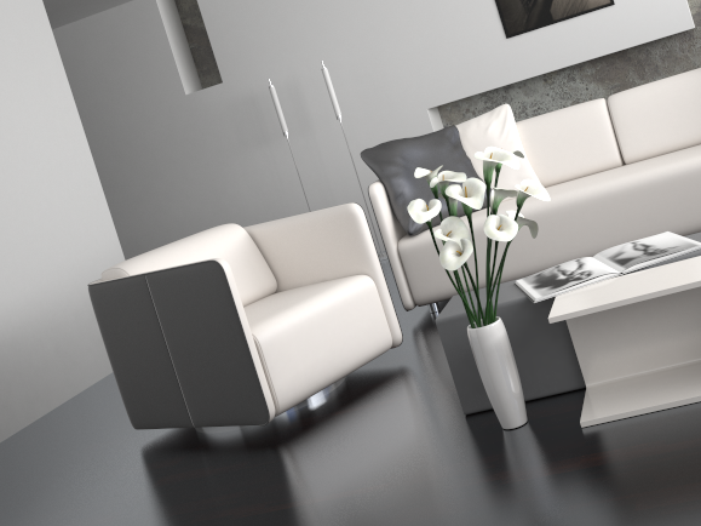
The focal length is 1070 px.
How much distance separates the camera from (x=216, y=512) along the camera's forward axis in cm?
329

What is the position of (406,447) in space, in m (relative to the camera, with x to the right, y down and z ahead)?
(0.17, 0.55, 3.28)

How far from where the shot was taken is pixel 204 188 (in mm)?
7908

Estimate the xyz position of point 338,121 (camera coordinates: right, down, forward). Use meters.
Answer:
(-0.09, -0.99, 7.46)

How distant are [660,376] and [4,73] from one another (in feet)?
13.8

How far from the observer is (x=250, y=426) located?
13.5 ft

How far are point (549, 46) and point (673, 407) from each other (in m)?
4.42

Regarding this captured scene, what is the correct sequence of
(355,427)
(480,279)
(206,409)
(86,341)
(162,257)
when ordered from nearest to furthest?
(355,427) < (206,409) < (162,257) < (480,279) < (86,341)

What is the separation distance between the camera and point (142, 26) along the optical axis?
777 cm

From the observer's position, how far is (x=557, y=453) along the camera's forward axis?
2.83 m

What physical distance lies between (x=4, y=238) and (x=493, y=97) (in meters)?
3.42

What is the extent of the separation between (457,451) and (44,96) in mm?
4027

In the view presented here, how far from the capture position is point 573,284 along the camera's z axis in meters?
3.14

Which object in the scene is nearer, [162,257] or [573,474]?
[573,474]

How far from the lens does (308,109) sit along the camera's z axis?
24.7 ft

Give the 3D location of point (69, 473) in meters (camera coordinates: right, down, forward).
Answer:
(-1.08, 0.80, 4.32)

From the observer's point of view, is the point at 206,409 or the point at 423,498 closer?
the point at 423,498

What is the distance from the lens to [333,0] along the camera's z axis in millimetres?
7271

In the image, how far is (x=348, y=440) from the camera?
3547 mm

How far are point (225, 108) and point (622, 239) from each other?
3873 mm

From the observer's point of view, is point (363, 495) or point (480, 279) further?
point (480, 279)

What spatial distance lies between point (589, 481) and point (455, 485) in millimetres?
398

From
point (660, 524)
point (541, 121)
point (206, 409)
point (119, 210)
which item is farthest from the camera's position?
point (119, 210)
